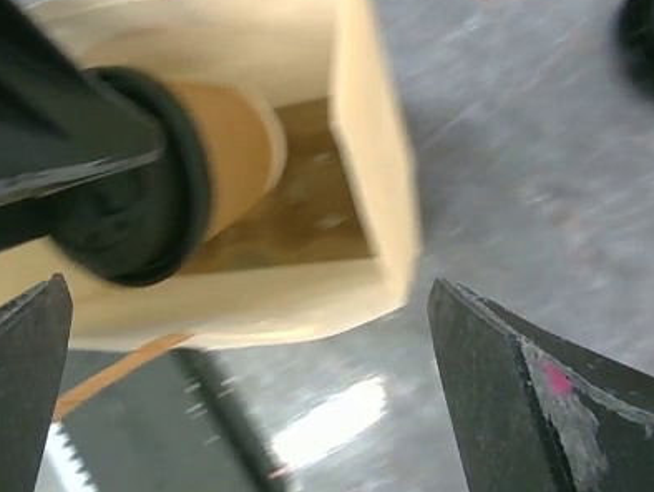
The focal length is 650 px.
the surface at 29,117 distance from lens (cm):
18.1
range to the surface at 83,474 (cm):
49.0
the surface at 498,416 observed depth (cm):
11.5
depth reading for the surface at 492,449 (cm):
11.9
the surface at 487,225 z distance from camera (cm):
44.7
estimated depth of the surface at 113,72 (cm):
22.4
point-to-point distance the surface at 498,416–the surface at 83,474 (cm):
45.6
